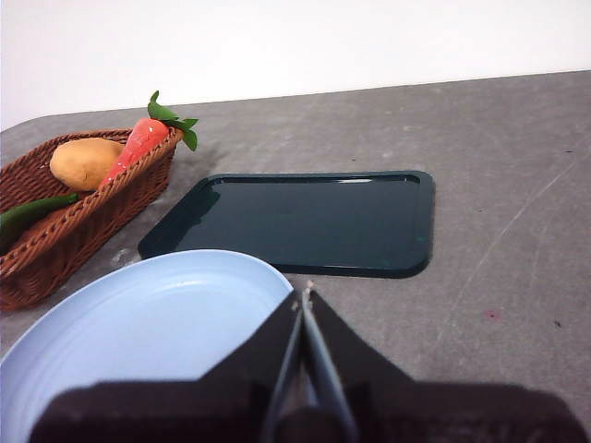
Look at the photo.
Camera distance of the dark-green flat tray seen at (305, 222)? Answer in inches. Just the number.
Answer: 15.5
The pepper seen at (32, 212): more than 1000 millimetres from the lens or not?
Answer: nope
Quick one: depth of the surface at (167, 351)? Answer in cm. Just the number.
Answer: 29.0
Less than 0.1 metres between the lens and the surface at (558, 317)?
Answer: nope
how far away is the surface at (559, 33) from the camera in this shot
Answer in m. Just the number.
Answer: 0.614
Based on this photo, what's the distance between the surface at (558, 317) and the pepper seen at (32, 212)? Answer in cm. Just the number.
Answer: 49.6
